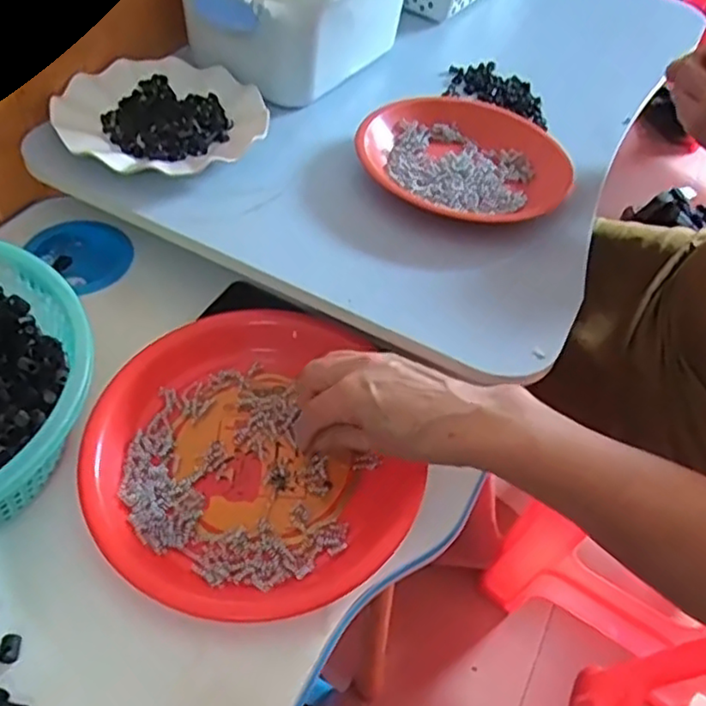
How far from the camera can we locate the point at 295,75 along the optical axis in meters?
0.684

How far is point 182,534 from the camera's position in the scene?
439 millimetres

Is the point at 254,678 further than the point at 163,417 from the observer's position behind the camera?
No

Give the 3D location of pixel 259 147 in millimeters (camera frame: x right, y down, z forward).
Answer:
(-85, -186, 607)

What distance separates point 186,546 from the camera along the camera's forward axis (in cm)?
43.5

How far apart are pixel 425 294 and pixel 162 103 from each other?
354 millimetres

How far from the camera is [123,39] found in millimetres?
682

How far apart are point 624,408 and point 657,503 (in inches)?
14.14

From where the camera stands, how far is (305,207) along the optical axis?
0.574 metres

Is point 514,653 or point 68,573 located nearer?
point 68,573

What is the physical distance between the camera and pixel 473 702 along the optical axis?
3.246ft

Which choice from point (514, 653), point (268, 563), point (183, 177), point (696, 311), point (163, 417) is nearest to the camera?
point (268, 563)

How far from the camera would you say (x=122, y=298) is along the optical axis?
58.4cm

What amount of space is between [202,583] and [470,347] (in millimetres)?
241

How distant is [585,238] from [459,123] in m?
0.200

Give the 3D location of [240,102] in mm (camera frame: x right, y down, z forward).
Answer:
(-111, -247, 662)

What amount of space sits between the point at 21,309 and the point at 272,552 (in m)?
0.258

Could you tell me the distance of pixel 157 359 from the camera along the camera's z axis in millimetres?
515

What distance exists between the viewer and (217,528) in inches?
17.51

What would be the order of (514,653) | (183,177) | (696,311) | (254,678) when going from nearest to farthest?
(254,678)
(183,177)
(696,311)
(514,653)

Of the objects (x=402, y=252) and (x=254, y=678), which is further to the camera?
(x=402, y=252)

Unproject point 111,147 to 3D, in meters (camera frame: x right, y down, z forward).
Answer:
(-0.217, -0.185, 0.602)

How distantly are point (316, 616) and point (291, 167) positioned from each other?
1.251ft
